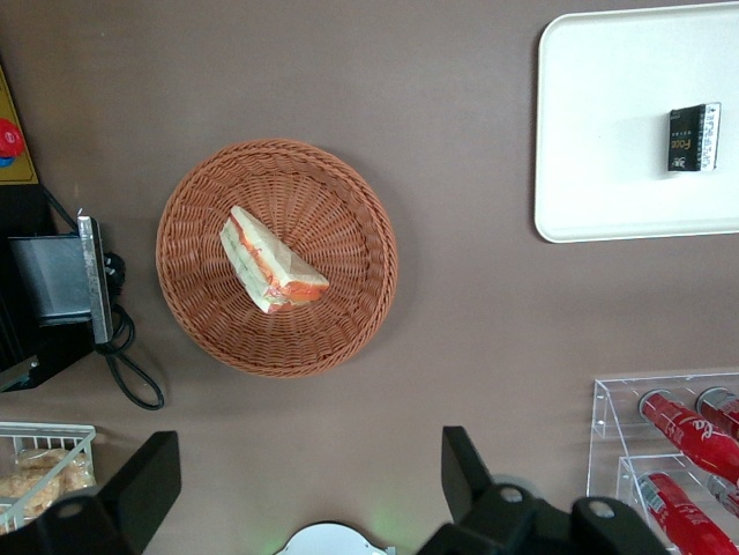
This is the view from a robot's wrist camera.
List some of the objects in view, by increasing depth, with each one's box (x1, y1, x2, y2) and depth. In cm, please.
packaged bread: [221, 206, 329, 313], 47.4 cm
small black box: [667, 103, 722, 171], 50.7 cm
red soda bottle: [637, 473, 739, 555], 50.7 cm
red soda bottle: [639, 390, 739, 484], 52.5 cm
white tray: [535, 1, 739, 243], 53.6 cm
brown wicker basket: [156, 140, 397, 377], 56.2 cm
packaged bread: [0, 469, 62, 518], 61.5 cm
packaged bread: [16, 449, 96, 493], 63.3 cm
clear acrylic organizer: [588, 372, 739, 553], 65.2 cm

